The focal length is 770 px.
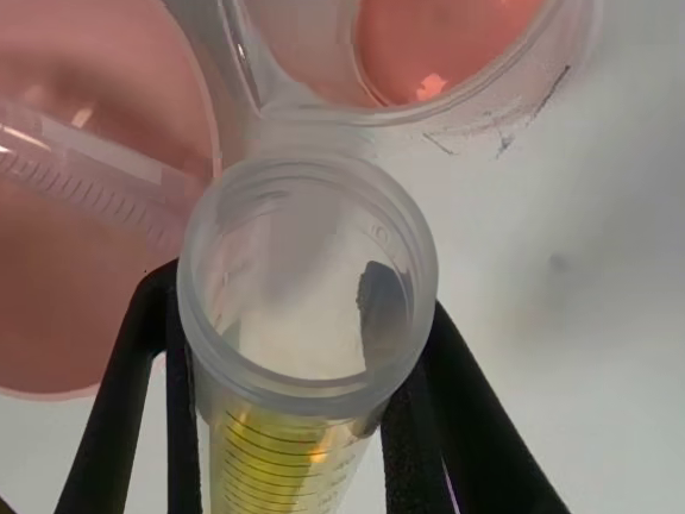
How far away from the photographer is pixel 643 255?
0.26m

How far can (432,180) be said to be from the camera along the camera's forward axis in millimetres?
281

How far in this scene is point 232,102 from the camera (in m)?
0.30

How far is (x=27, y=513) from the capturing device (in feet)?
1.14

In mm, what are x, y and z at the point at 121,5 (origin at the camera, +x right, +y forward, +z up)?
(-72, 248, 82)

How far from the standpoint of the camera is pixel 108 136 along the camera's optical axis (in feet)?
0.98

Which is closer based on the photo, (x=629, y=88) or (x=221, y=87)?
(x=629, y=88)

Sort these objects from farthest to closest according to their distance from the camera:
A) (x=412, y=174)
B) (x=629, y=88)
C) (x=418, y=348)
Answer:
1. (x=412, y=174)
2. (x=629, y=88)
3. (x=418, y=348)

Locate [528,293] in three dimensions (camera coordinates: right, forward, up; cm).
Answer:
(6.2, 27.6, -1.3)

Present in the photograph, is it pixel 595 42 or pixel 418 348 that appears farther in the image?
pixel 595 42

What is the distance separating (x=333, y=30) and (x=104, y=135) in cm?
9.8

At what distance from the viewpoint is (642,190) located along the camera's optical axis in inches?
10.36

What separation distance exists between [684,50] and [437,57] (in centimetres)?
7.3

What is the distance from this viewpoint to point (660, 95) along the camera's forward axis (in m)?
0.26

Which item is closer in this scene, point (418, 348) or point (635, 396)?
point (418, 348)

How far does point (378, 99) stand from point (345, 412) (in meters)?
0.19

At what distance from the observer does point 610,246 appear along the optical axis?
267 mm

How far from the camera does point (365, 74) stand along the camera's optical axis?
28.0cm

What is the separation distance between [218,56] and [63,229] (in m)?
0.10

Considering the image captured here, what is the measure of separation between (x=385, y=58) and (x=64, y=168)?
12.6 centimetres

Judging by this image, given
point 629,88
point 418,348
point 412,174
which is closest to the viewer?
point 418,348

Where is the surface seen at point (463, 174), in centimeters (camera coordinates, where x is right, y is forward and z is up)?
(4.0, 27.8, 2.8)

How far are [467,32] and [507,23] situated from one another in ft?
0.04
